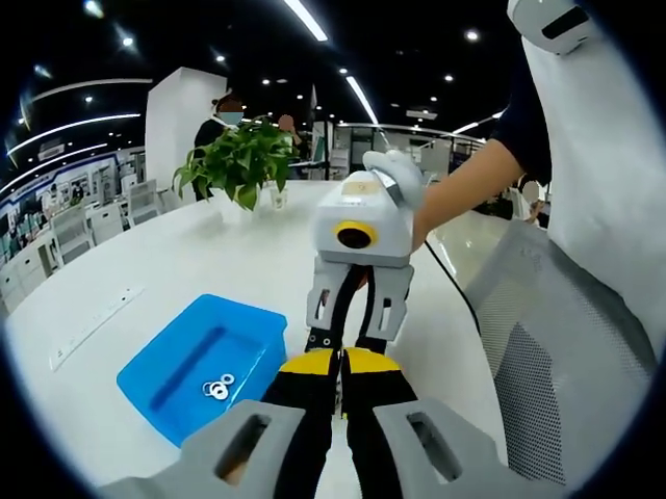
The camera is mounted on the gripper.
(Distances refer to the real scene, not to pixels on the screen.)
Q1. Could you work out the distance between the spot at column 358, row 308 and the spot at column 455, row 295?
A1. About 17.2 cm

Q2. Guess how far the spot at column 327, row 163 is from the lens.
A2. About 193.1 cm

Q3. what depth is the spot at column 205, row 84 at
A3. About 215.0 cm

